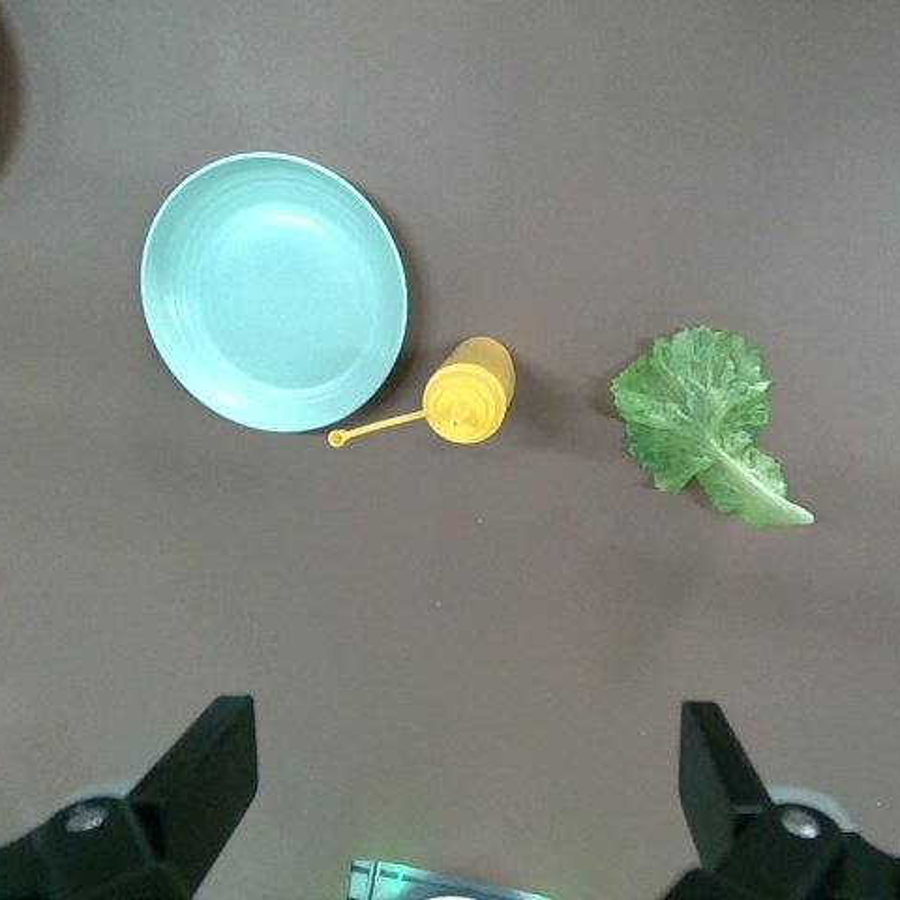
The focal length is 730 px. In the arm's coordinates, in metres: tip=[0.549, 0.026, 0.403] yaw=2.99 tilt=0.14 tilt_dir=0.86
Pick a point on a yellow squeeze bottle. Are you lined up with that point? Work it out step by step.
Yellow squeeze bottle: at (469, 389)
Going straight down, the gripper lands at: (542, 407)
Error right in the picture ≈ -0.035 m
Error up in the picture ≈ 0.036 m
Picture right, in the arm's axes = (cos(yaw), sin(yaw)) = (cos(2.99), sin(2.99)) = (-0.989, 0.151)
Picture up, in the arm's axes = (-sin(yaw), cos(yaw)) = (-0.151, -0.989)
Move = error right × picture right + error up × picture up = -0.035 × (-0.989, 0.151) + 0.036 × (-0.151, -0.989) = (0.029, -0.041) m
New position = tip + move = (0.549, 0.026) + (0.029, -0.041) = (0.578, -0.015) m
Distance to move = √(0.029² + (-0.041)²) = 0.050 m
Lined up (within 0.02 m)? 0.050 ≥ 0.02, so no
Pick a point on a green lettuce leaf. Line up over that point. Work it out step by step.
Green lettuce leaf: at (694, 404)
Going straight down, the gripper lands at: (542, 407)
Error right in the picture ≈ 0.112 m
Error up in the picture ≈ 0.006 m
Picture right, in the arm's axes = (cos(yaw), sin(yaw)) = (cos(2.99), sin(2.99)) = (-0.989, 0.151)
Picture up, in the arm's axes = (-sin(yaw), cos(yaw)) = (-0.151, -0.989)
Move = error right × picture right + error up × picture up = 0.112 × (-0.989, 0.151) + 0.006 × (-0.151, -0.989) = (-0.112, 0.011) m
New position = tip + move = (0.549, 0.026) + (-0.112, 0.011) = (0.437, 0.037) m
Distance to move = √((-0.112)² + 0.011²) = 0.113 m
Lined up before the move (within 0.02 m)? 0.113 ≥ 0.02, so no
